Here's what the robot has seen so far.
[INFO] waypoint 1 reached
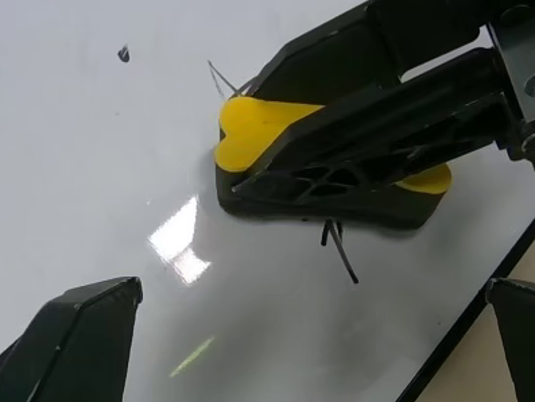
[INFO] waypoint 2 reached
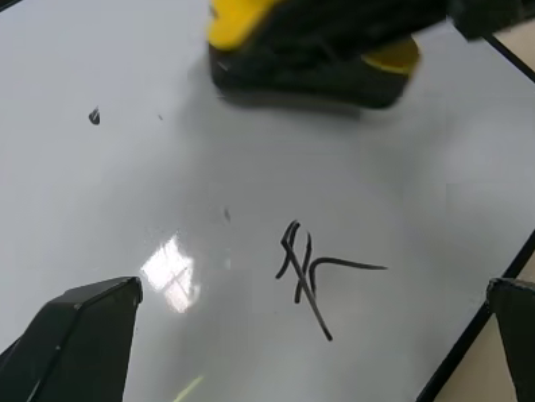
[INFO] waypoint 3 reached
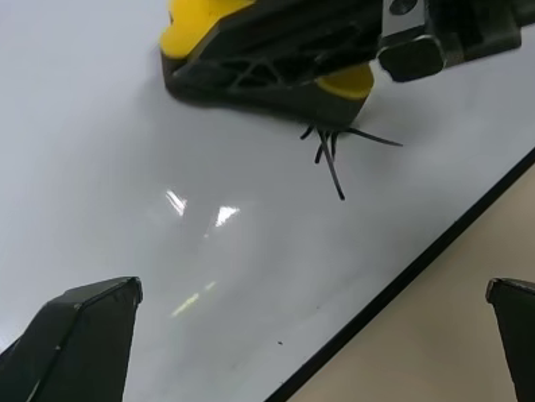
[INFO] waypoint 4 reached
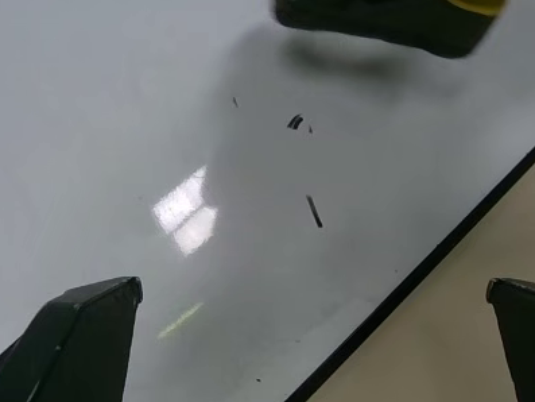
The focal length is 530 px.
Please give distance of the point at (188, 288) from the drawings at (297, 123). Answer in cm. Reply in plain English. About 6.9 centimeters.
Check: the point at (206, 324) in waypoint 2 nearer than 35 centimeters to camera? Yes.
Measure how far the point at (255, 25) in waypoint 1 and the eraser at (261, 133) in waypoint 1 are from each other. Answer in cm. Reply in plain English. ~5.9 centimeters
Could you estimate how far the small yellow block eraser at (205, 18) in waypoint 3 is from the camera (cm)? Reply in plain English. Around 17.0 centimeters.
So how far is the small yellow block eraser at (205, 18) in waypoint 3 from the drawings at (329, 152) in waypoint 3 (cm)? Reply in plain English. approx 5.9 centimeters
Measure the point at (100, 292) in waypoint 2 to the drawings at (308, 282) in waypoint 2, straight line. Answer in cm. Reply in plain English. Somewhere around 9.9 centimeters.
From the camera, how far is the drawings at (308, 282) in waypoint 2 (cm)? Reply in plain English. Maybe 17.8 centimeters.
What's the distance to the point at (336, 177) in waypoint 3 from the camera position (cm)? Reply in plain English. The camera is 18.4 centimeters from the point at (336, 177) in waypoint 3.
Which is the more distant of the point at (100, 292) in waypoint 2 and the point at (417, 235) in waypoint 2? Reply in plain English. Looks like the point at (417, 235) in waypoint 2.
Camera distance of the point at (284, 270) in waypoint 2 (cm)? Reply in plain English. Depth: 17.8 centimeters.
